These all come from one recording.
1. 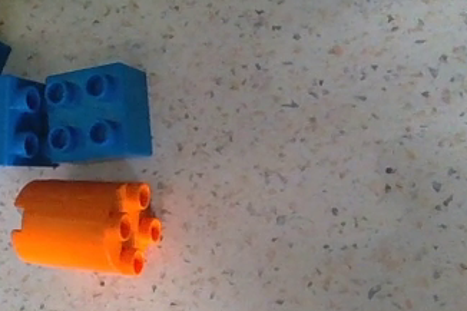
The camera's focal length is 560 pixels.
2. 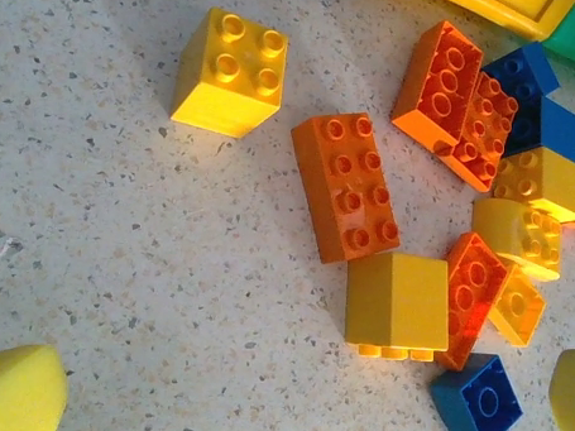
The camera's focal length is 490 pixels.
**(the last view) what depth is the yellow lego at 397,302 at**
About 7.8 inches.

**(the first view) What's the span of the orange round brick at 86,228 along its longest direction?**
Maybe 1.9 inches.

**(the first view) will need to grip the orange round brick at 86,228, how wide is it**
Around 1.2 inches, I'd say.

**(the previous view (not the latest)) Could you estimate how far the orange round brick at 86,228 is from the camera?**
Its depth is about 7.1 inches.

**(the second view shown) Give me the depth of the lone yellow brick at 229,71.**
Its depth is about 6.8 inches.

